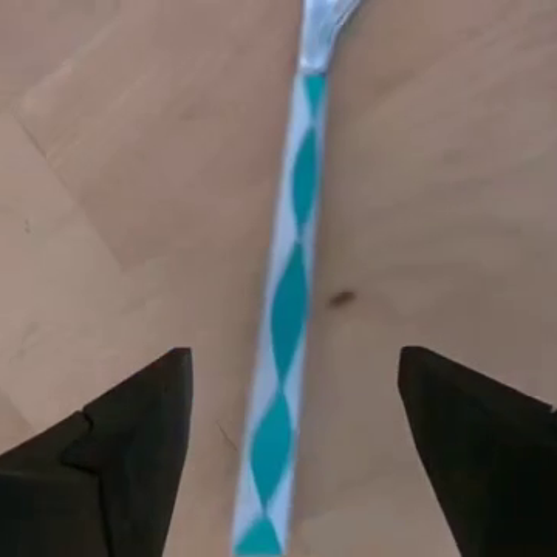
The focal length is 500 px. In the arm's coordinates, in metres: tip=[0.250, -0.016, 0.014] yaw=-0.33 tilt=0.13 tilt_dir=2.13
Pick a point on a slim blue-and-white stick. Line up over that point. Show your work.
Slim blue-and-white stick: at (282, 310)
Spot straight below the gripper: (295, 321)
Offset right in the image ~ -0.004 m
Offset up in the image ~ 0.003 m
Image right, in the arm's axes = (cos(yaw), sin(yaw)) = (cos(-0.33), sin(-0.33)) = (0.946, -0.324)
Image up, in the arm's axes = (-sin(yaw), cos(yaw)) = (0.324, 0.946)
Move = offset right * image right + offset up * image up = -0.004 * (0.946, -0.324) + 0.003 * (0.324, 0.946) = (-0.003, 0.004) m
Target = tip + move = (0.250, -0.016) + (-0.003, 0.004) = (0.247, -0.012) m
Length of the move = sqrt((-0.003)**2 + 0.004**2) = 0.005 m
Lined up already (within 0.02 m)? 0.005 < 0.02, so yes
